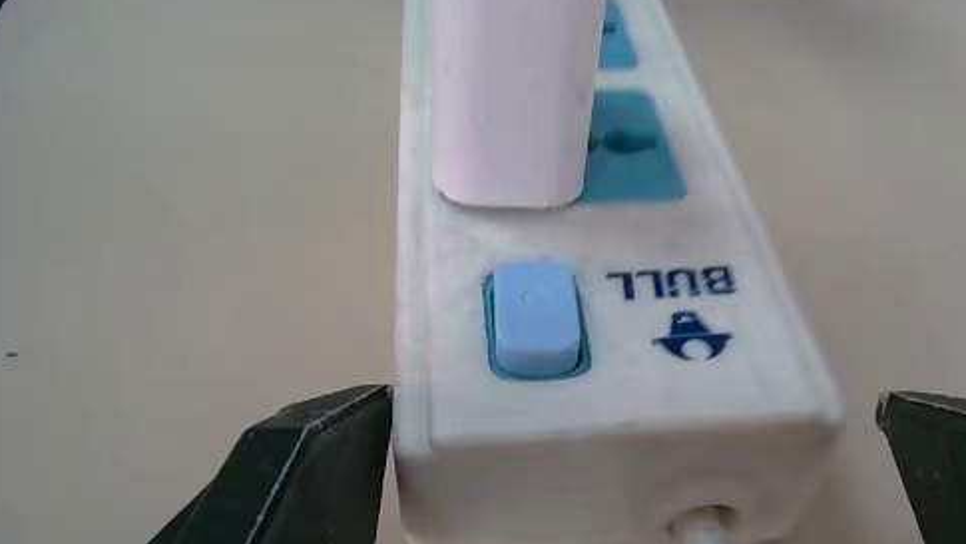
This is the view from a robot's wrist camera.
1. If the pale blue switch is struck on the side facing away from the power strip, which way does it get knocked from the camera's view, right or left?
Right.
2. Tapping the power strip on its right edge sends it which way, away from the centre or toward the centre of the image?
Toward the centre.
